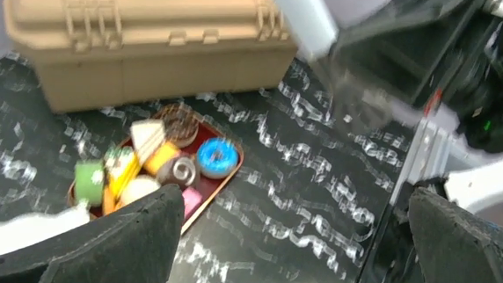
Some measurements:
Input: To be centred horizontally in the shot, must the tan toolbox at pixel (x=143, y=18) move to the right or to the left?
Output: right
Input: is the blue donut less than 16 centimetres across
Yes or no?
Output: Yes
Input: Does the tan toolbox at pixel (x=143, y=18) need to move down or up in the image so that it reaches the blue donut?
Output: down
